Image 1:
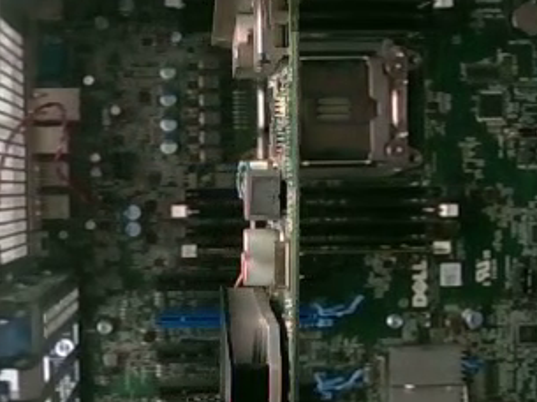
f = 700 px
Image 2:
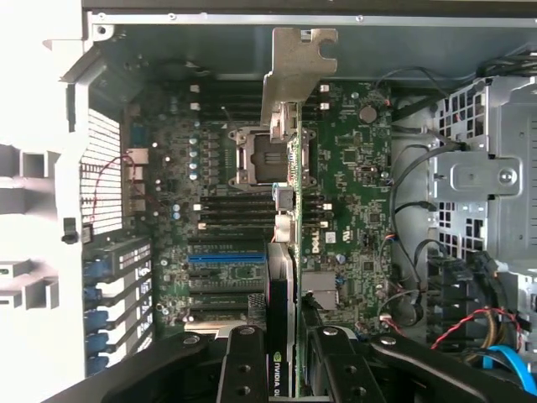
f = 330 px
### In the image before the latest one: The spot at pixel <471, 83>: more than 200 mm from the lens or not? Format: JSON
{"answer": true}

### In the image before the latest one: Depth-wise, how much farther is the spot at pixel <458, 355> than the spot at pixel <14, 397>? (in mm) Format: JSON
{"answer_mm": 124}

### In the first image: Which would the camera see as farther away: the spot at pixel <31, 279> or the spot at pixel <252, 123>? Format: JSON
{"answer": "spot at pixel <252, 123>"}

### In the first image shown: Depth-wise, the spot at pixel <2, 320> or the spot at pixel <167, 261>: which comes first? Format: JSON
{"answer": "spot at pixel <2, 320>"}

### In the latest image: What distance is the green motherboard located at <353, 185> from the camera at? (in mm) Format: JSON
{"answer_mm": 395}

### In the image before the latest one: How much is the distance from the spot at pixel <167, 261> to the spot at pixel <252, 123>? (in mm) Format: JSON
{"answer_mm": 91}

